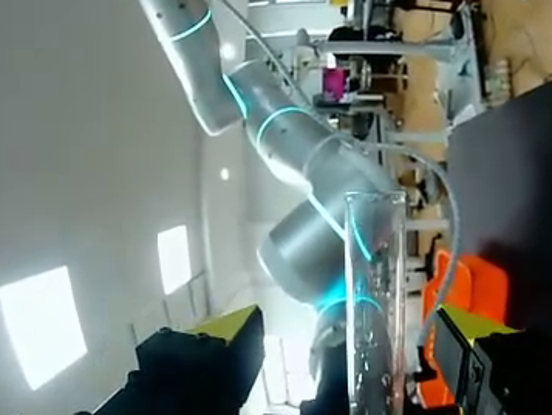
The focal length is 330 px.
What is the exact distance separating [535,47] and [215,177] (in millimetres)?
3821

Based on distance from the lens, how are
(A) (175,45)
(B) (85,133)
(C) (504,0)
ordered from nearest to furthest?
(A) (175,45) < (C) (504,0) < (B) (85,133)

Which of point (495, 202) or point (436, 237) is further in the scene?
point (436, 237)

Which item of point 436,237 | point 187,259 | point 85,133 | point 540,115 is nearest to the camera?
point 540,115

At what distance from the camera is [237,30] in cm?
479.0

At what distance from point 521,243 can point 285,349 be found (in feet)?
18.971

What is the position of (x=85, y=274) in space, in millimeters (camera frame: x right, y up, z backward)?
(-1330, -464, -1957)

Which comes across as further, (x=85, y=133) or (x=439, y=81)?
(x=439, y=81)

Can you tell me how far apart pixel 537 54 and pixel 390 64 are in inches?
128.00

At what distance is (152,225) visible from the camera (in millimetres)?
2910

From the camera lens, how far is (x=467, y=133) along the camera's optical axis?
0.498 m

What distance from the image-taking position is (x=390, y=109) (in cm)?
442.3

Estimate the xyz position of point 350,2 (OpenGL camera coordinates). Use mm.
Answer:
(972, 3061, -4129)

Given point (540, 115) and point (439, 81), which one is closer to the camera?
point (540, 115)

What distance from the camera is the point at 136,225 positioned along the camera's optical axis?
2659 millimetres

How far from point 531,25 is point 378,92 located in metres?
3.391

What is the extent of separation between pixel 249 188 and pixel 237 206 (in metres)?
0.450

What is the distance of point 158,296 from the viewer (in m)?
2.896

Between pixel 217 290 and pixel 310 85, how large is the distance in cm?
349.5

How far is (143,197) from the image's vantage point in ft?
9.042

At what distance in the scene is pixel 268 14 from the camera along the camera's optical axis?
5.240m

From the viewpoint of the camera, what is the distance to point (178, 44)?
1.507 feet

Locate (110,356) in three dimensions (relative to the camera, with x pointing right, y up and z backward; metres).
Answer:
(-1.284, -1.093, -2.047)
